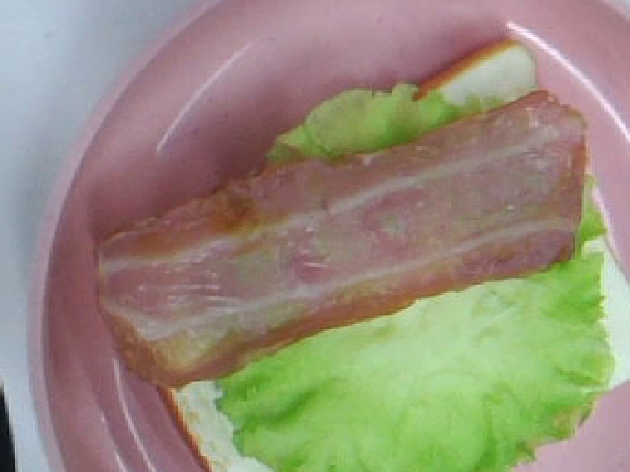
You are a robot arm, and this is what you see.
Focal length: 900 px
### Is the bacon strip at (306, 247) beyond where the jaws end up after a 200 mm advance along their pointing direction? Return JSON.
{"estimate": false}

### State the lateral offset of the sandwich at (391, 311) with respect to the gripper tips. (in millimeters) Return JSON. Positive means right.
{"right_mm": 6}

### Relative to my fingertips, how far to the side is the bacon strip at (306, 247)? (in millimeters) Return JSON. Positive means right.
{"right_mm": -15}

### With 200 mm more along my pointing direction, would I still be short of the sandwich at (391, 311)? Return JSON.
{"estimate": false}

